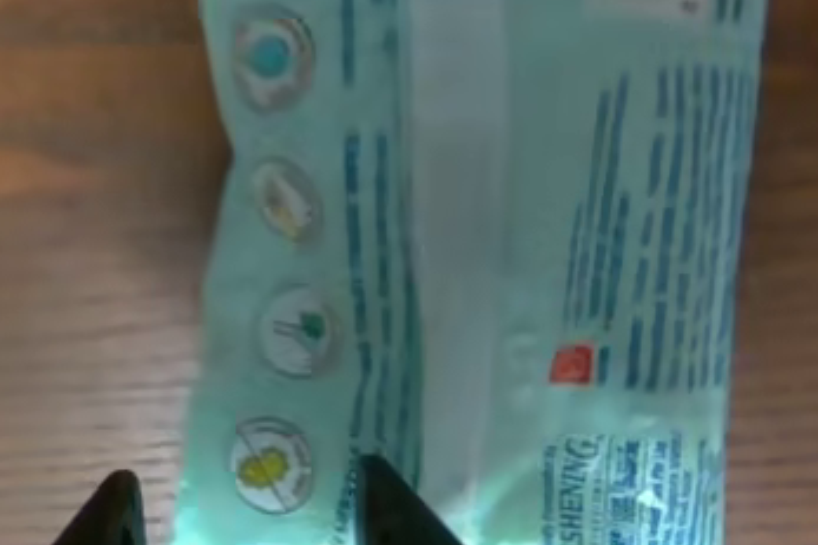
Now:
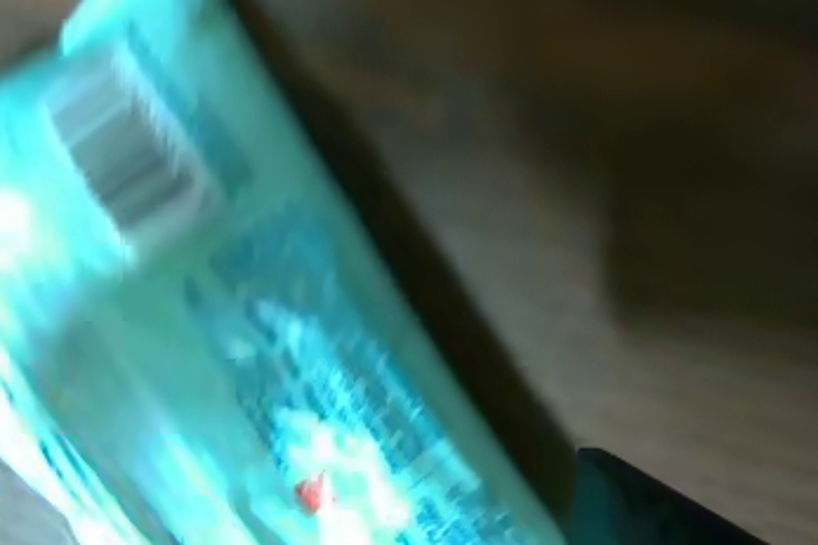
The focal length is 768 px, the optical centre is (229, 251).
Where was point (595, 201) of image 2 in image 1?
out of view
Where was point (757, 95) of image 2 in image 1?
out of view
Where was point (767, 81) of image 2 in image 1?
out of view
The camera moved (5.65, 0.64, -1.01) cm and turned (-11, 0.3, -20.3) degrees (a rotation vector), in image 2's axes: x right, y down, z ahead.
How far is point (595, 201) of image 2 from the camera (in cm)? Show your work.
In image 1: out of view, so can't triangulate
Estimated depth ≈ 11.3 cm
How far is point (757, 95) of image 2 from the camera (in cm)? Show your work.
In image 1: out of view, so can't triangulate
Estimated depth ≈ 10.4 cm
